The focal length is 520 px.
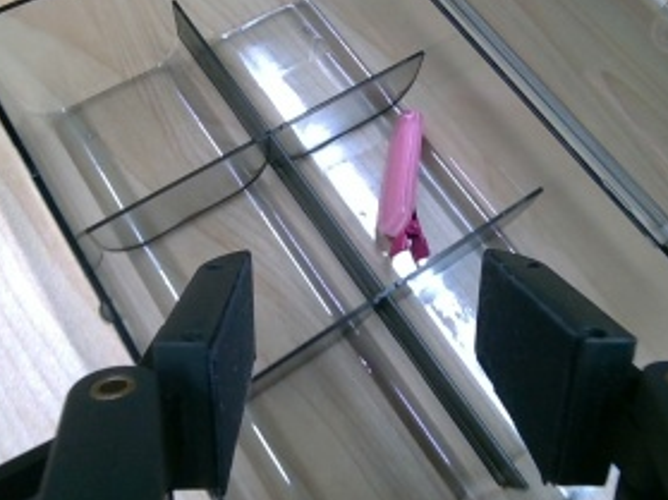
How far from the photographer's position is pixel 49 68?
0.543 ft

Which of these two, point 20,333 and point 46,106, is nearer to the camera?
point 20,333

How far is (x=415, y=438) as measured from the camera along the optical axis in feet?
0.506

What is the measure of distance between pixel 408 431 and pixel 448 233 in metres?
0.066

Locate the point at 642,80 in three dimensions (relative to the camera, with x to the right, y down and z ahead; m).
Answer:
(0.123, -0.068, 0.210)

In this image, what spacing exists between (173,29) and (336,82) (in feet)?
0.201

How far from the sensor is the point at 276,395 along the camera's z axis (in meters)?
0.155

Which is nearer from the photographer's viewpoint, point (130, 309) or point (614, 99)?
point (130, 309)

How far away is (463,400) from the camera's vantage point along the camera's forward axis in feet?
0.518

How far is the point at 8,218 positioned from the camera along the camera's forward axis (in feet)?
0.548

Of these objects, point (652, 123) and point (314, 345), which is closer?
point (314, 345)

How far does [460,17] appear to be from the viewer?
15.4cm

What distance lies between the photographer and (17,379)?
0.495 ft

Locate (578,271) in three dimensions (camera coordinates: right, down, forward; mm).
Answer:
(81, 7, 175)

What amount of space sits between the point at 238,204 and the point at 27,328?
7.5 centimetres

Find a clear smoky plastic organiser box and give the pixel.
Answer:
(8, 46)

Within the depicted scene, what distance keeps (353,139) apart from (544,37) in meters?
0.095

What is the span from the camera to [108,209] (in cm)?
17.1
